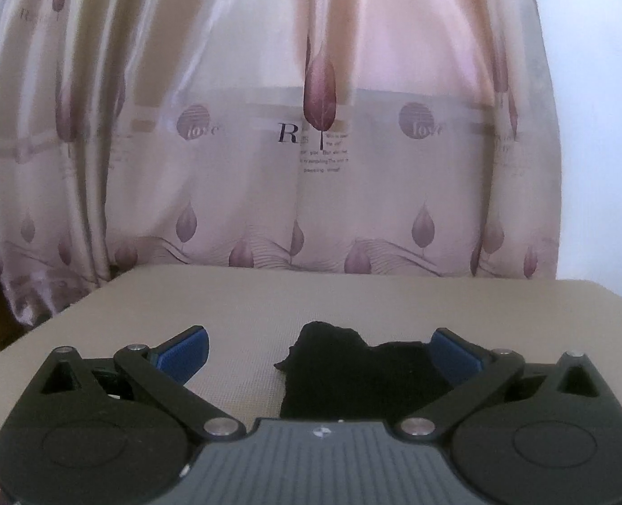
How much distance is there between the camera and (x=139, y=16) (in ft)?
1.654

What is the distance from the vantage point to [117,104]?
0.556 meters

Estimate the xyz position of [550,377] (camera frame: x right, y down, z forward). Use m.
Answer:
(0.062, 0.033, 0.066)

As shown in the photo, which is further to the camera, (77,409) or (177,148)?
(177,148)

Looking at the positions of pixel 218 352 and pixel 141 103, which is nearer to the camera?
pixel 218 352

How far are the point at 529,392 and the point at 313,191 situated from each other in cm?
59.9

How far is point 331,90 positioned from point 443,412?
614 mm

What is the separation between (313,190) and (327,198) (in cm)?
3.4

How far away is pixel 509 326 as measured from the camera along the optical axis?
464mm

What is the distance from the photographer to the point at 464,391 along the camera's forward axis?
6.9 centimetres

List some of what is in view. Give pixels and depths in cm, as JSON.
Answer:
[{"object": "beige textured tabletop", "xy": [235, 305], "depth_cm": 53.4}]

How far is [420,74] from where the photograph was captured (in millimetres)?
602

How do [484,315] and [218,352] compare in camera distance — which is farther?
[484,315]

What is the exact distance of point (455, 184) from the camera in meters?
0.657

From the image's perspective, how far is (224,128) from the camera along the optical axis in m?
0.652

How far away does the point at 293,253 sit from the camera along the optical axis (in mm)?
694

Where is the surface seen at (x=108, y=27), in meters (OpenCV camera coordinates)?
(-0.459, -0.497, 0.516)

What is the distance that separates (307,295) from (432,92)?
1.594 ft
